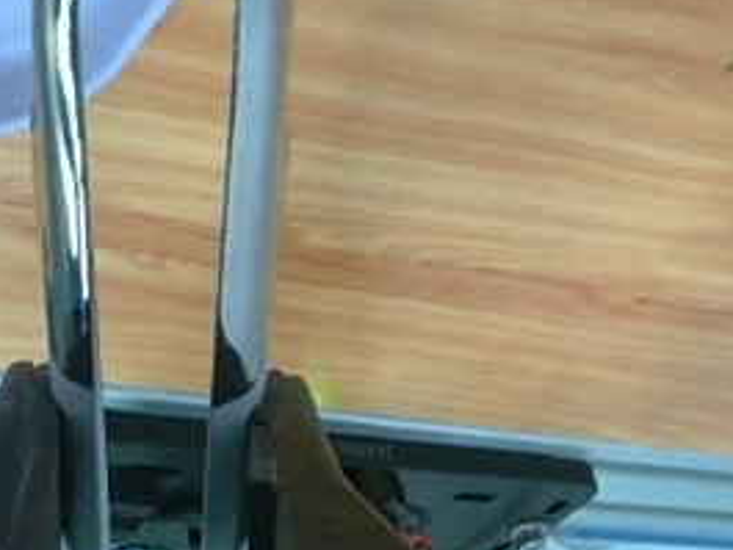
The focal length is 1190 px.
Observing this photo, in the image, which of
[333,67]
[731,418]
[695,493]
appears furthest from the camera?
[695,493]

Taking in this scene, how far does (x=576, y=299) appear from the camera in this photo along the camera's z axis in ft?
1.057

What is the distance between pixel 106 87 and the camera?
0.739 feet

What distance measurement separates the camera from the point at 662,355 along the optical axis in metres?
0.356

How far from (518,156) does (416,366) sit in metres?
0.091

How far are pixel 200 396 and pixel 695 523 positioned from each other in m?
0.229

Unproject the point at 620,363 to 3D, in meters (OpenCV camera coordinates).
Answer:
(0.072, 0.025, 0.356)

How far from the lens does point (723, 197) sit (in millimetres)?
294

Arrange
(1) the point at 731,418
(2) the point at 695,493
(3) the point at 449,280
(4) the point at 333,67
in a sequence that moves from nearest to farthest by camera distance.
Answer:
(4) the point at 333,67 < (3) the point at 449,280 < (1) the point at 731,418 < (2) the point at 695,493

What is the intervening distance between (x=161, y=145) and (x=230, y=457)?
0.459ft

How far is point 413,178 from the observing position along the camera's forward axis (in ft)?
0.877

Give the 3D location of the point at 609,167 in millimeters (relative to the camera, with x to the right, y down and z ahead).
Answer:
(54, -25, 276)

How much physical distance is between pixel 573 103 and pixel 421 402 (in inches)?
5.03

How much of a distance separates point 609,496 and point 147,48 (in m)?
0.279

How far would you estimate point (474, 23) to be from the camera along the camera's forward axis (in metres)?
0.230

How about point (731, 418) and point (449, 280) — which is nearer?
point (449, 280)

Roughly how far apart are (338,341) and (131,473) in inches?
3.33

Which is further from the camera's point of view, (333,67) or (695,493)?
(695,493)

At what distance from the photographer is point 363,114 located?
0.246m

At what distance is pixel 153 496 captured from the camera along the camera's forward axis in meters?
0.368

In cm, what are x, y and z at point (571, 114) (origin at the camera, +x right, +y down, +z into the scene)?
(4.3, -3.4, 25.9)

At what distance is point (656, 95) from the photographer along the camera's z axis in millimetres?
258
